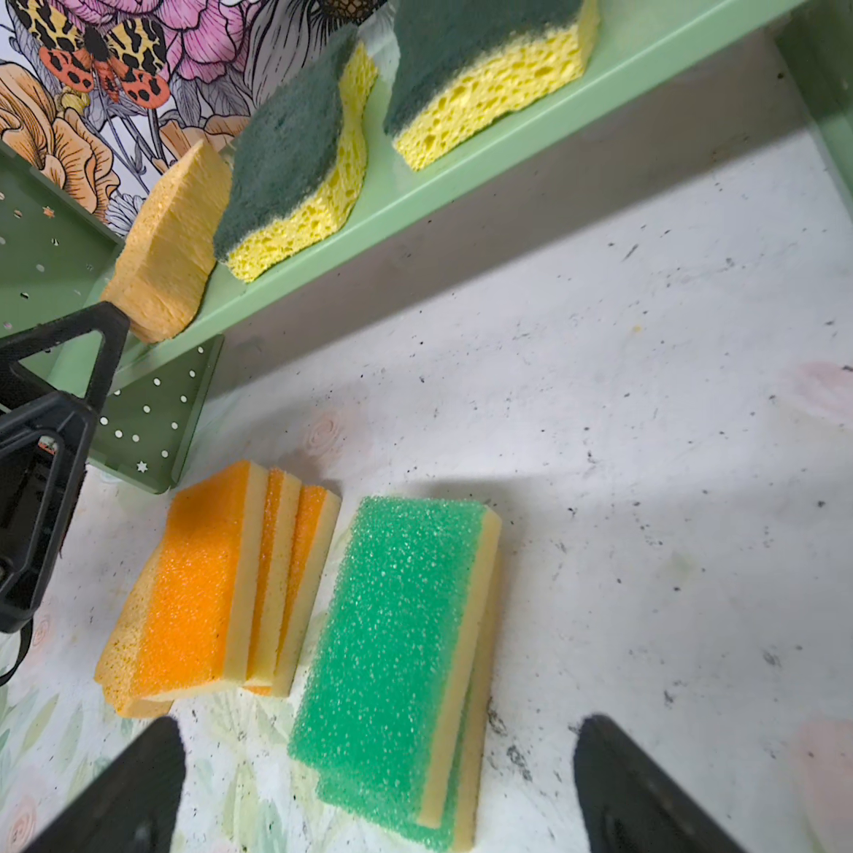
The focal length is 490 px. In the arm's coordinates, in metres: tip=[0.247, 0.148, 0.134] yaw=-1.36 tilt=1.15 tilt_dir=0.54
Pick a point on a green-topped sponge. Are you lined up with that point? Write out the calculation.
Green-topped sponge: pixel (487, 52)
Where the gripper would land, going straight down: (579, 770)
Offset right in the image ≈ 0.056 m (measured in the arm's xy plane; from this camera angle, the point appears left of the landing spot)
Offset up in the image ≈ 0.165 m
Image right, in the arm's axes = (cos(yaw), sin(yaw)) = (cos(-1.36), sin(-1.36)) = (0.209, -0.978)
Image up, in the arm's axes = (-sin(yaw), cos(yaw)) = (0.978, 0.209)
Move = offset right × image right + offset up × image up = 0.056 × (0.209, -0.978) + 0.165 × (0.978, 0.209) = (0.173, -0.020) m
Target = tip + move = (0.247, 0.148) + (0.173, -0.020) = (0.420, 0.128) m
Length of the move = √(0.173² + (-0.020)²) = 0.174 m
Lined up (within 0.02 m)? 0.174 ≥ 0.02, so no
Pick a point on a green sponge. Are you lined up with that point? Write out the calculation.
Green sponge: pixel (385, 691)
Where the gripper would land, going straight down: (579, 770)
Offset right in the image ≈ -0.057 m
Offset up in the image ≈ 0.025 m
Image right, in the arm's axes = (cos(yaw), sin(yaw)) = (cos(-1.36), sin(-1.36)) = (0.209, -0.978)
Image up, in the arm's axes = (-sin(yaw), cos(yaw)) = (0.978, 0.209)
Move = offset right × image right + offset up × image up = -0.057 × (0.209, -0.978) + 0.025 × (0.978, 0.209) = (0.013, 0.061) m
Target = tip + move = (0.247, 0.148) + (0.013, 0.061) = (0.260, 0.209) m
Length of the move = √(0.013² + 0.061²) = 0.062 m
Lined up (within 0.02 m)? 0.062 ≥ 0.02, so no
